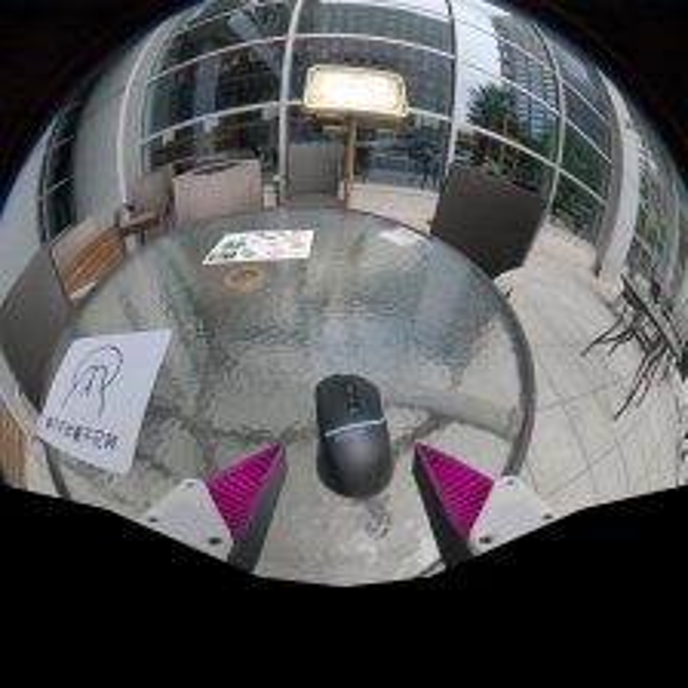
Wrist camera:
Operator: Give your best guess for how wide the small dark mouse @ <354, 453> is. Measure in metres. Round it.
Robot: 0.05
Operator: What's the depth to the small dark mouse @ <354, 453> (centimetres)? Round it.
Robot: 18
